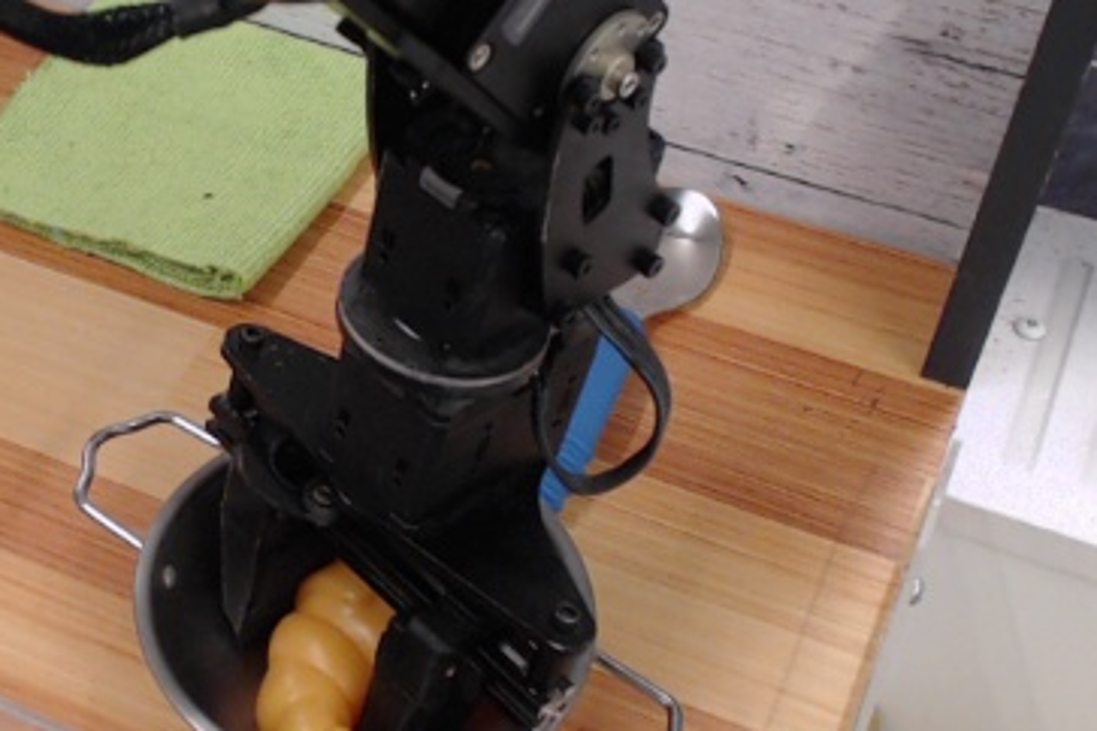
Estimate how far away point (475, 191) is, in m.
0.308
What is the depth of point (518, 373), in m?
0.329
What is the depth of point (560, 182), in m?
0.292
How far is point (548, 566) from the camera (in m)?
0.356
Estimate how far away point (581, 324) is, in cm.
34.9
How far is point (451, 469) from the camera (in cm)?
34.9
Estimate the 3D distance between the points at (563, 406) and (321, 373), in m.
0.053
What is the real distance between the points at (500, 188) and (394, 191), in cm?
2.0
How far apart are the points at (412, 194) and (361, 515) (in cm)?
7.3
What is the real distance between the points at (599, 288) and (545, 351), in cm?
2.3
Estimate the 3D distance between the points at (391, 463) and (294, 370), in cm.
4.6
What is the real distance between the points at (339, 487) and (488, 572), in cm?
3.4
